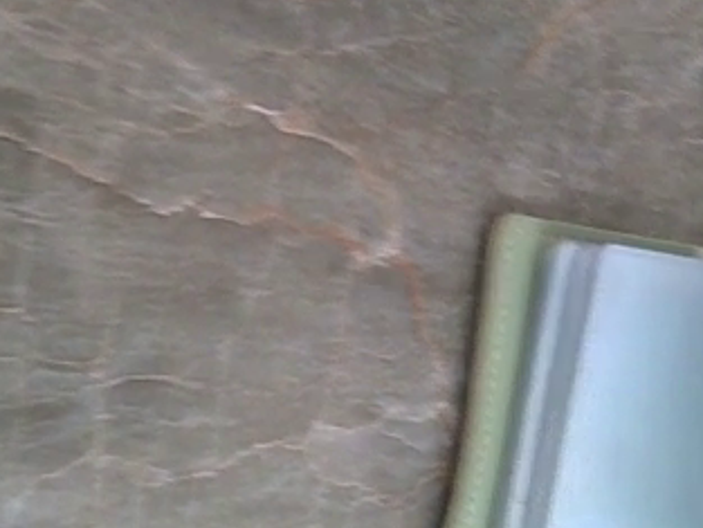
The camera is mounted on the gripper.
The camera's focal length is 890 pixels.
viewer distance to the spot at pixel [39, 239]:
15.2 cm
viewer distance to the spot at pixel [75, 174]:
15.3 cm
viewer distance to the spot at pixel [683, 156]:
20.9 cm
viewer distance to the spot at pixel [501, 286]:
19.2 cm
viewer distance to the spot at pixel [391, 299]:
18.1 cm
